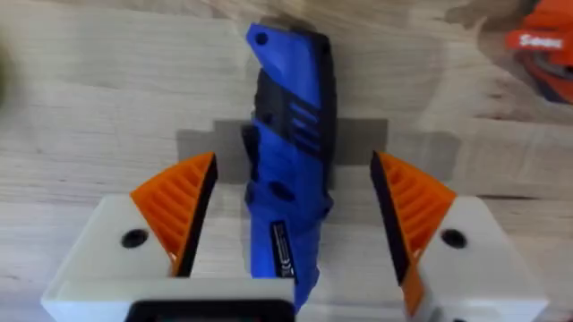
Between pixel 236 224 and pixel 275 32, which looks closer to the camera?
pixel 275 32

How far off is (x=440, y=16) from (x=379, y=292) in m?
0.218

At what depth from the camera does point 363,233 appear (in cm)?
25.2

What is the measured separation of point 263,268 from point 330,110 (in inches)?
4.36

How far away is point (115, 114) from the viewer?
0.685 feet

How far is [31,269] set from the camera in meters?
0.260

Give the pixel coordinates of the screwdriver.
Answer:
[288,179]

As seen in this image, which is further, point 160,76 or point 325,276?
point 325,276

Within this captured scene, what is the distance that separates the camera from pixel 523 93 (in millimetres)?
209

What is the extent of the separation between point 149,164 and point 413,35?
0.616 feet

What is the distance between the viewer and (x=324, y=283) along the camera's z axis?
0.274 m

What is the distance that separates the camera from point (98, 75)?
7.82 inches

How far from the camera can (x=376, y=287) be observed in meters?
0.277

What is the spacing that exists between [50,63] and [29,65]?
0.013m

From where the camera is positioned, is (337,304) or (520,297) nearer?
(520,297)

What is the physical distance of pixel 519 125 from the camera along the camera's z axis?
21.8 cm

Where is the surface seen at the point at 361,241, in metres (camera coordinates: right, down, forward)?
(0.055, 0.067, 0.256)

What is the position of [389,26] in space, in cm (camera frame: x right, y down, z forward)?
(5.8, -7.6, 19.1)
